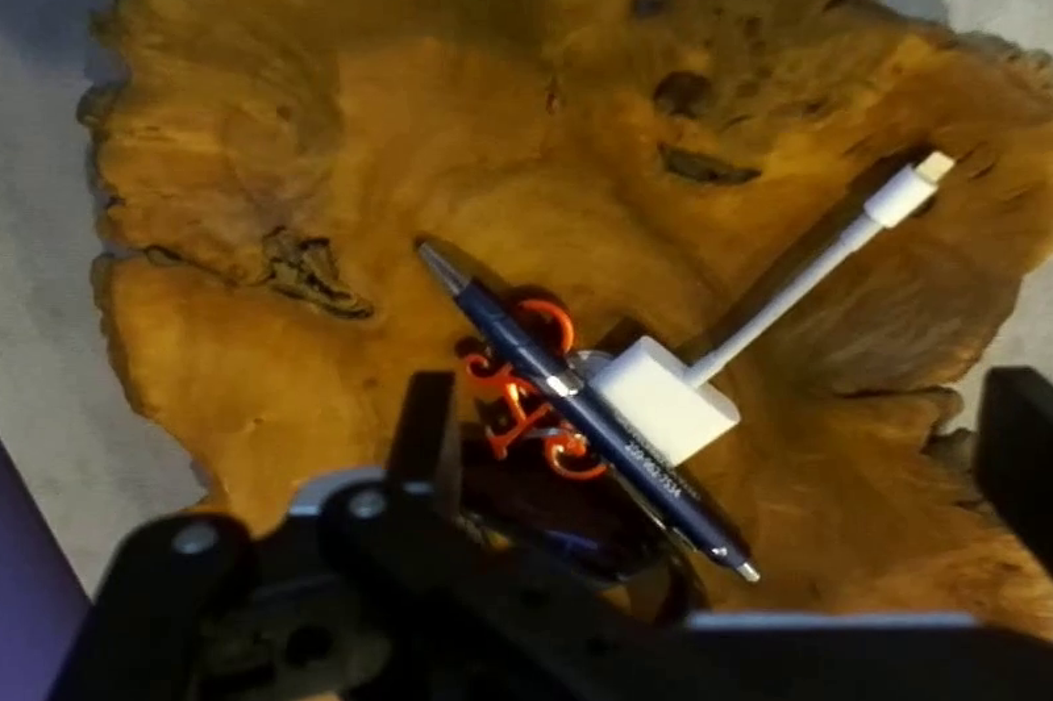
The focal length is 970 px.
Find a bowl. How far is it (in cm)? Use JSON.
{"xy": [462, 161], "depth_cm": 24.4}
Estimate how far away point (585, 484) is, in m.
0.282
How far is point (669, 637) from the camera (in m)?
0.085
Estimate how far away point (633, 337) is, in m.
0.271
